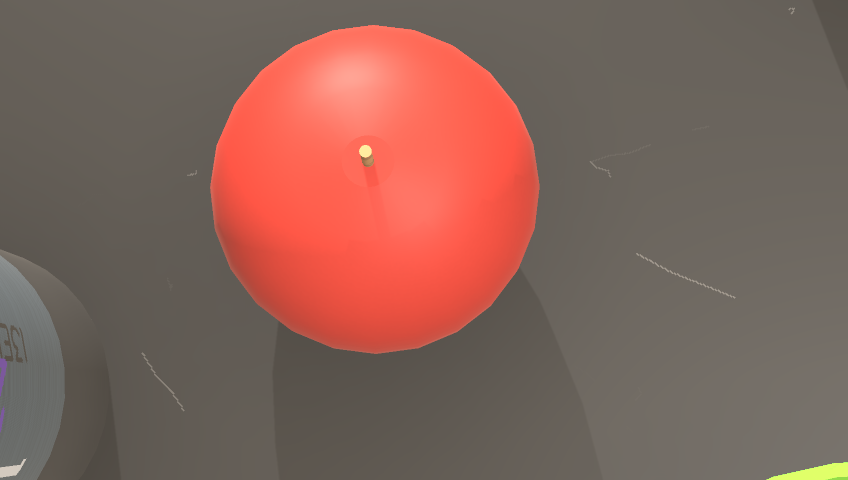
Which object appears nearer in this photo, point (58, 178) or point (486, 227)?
point (486, 227)

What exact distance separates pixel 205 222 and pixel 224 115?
0.03 m

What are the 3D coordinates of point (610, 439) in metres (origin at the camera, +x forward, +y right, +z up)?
(0.325, 0.048, -0.051)

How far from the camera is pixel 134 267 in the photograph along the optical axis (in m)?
0.33

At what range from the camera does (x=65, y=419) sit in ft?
0.95

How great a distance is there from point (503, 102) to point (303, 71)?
4.5 centimetres

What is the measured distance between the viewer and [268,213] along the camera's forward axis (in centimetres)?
26.8

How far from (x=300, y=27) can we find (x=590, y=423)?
0.13 meters

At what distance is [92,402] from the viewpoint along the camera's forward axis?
31.2 centimetres

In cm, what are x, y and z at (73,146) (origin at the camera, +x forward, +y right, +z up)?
(33.6, -9.3, 2.5)

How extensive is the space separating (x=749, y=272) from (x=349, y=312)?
117 millimetres

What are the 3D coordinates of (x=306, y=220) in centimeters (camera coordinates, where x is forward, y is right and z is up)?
(26.5, -2.5, 0.4)

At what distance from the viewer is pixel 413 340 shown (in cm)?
28.4

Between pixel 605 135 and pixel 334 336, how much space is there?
0.328 feet

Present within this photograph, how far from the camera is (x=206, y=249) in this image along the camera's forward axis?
33.2 cm

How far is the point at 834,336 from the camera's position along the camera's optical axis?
328 millimetres

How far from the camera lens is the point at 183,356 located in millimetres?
328

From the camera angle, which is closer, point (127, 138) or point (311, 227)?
point (311, 227)

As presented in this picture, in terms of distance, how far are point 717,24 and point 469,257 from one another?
115mm

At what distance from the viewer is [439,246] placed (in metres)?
0.27

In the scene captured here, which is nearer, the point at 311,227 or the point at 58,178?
the point at 311,227
